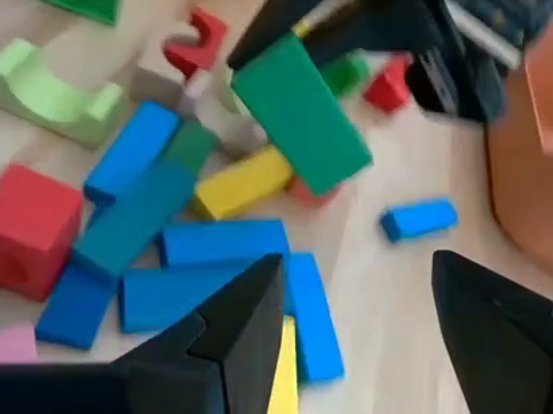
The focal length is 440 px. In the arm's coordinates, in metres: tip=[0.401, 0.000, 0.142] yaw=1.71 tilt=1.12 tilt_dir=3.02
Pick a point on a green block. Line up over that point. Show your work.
Green block: at (283, 91)
Spot straight below the gripper: (186, 402)
Gap right in the image ≈ -0.015 m, ignoring height (the point only appears right of the landing spot because of the viewpoint)
Gap up in the image ≈ 0.080 m
Image right, in the arm's axes = (cos(yaw), sin(yaw)) = (cos(1.71), sin(1.71)) = (-0.139, 0.990)
Image up, in the arm's axes = (-sin(yaw), cos(yaw)) = (-0.990, -0.139)
Move = gap right × image right + gap up × image up = -0.015 × (-0.139, 0.990) + 0.080 × (-0.990, -0.139) = (-0.077, -0.026) m
Target = tip + move = (0.401, 0.000) + (-0.077, -0.026) = (0.324, -0.026) m
Distance to move = √((-0.077)² + (-0.026)²) = 0.081 m
Lined up already (within 0.02 m)? 0.081 ≥ 0.02, so no
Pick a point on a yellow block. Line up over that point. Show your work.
Yellow block: at (257, 176)
Spot straight below the gripper: (186, 402)
Gap right in the image ≈ 0.015 m
Gap up in the image ≈ 0.135 m
Image right, in the arm's axes = (cos(yaw), sin(yaw)) = (cos(1.71), sin(1.71)) = (-0.139, 0.990)
Image up, in the arm's axes = (-sin(yaw), cos(yaw)) = (-0.990, -0.139)
Move = gap right × image right + gap up × image up = 0.015 × (-0.139, 0.990) + 0.135 × (-0.990, -0.139) = (-0.136, -0.004) m
Target = tip + move = (0.401, 0.000) + (-0.136, -0.004) = (0.265, -0.004) m
Distance to move = √((-0.136)² + (-0.004)²) = 0.136 m
Lined up already (within 0.02 m)? 0.136 ≥ 0.02, so no
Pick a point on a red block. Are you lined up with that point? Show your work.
Red block: at (24, 213)
Spot straight below the gripper: (186, 402)
Gap right in the image ≈ -0.088 m
Gap up in the image ≈ 0.043 m
Image right, in the arm's axes = (cos(yaw), sin(yaw)) = (cos(1.71), sin(1.71)) = (-0.139, 0.990)
Image up, in the arm's axes = (-sin(yaw), cos(yaw)) = (-0.990, -0.139)
Move = gap right × image right + gap up × image up = -0.088 × (-0.139, 0.990) + 0.043 × (-0.990, -0.139) = (-0.030, -0.093) m
Target = tip + move = (0.401, 0.000) + (-0.030, -0.093) = (0.371, -0.093) m
Distance to move = √((-0.030)² + (-0.093)²) = 0.098 m
Lined up (within 0.02 m)? 0.098 ≥ 0.02, so no
